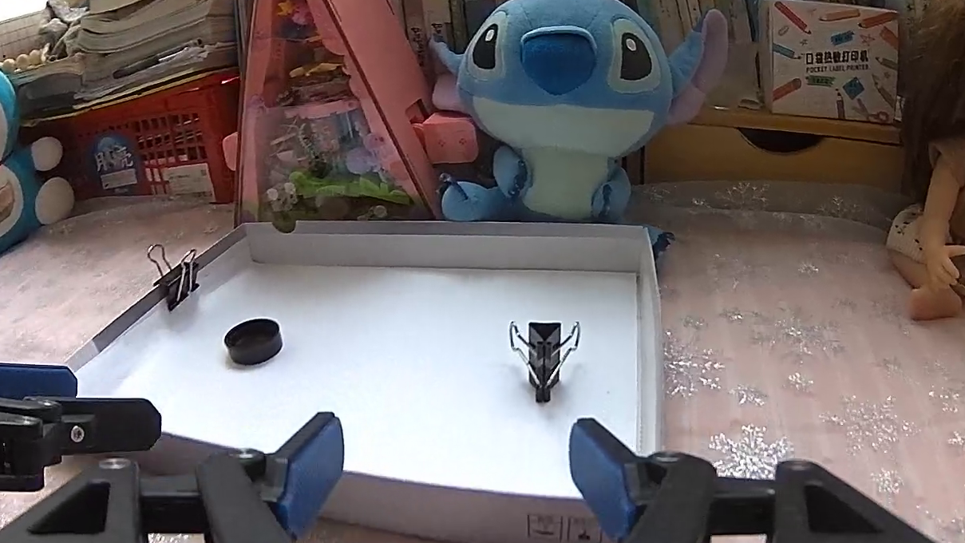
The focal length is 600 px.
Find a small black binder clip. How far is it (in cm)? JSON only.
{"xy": [547, 348], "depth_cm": 26.9}
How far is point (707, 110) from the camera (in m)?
0.440
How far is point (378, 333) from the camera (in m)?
0.346
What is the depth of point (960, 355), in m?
0.258
